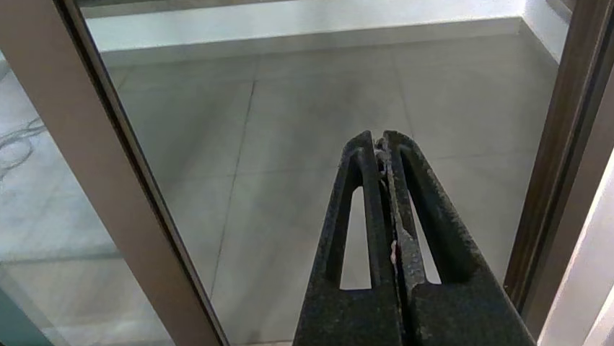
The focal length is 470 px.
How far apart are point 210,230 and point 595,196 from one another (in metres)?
1.11

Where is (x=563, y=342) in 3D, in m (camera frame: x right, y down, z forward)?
(0.346, 0.228, 0.600)

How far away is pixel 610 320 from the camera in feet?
1.58

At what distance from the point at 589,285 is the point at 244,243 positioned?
3.196 ft

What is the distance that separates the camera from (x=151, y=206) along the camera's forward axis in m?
0.67

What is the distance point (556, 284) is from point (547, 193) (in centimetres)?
12.3

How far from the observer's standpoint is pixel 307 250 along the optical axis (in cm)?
128.1

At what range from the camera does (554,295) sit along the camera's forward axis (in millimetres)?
579

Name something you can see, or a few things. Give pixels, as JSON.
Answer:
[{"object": "cable", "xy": [5, 148]}]

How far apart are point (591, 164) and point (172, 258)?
60.9cm

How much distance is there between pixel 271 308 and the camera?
1.19 metres

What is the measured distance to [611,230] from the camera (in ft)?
1.45

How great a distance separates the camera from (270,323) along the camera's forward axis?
3.795 ft

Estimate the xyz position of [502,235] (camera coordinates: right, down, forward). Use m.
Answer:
(0.536, 0.170, 1.236)

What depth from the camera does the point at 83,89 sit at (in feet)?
1.75
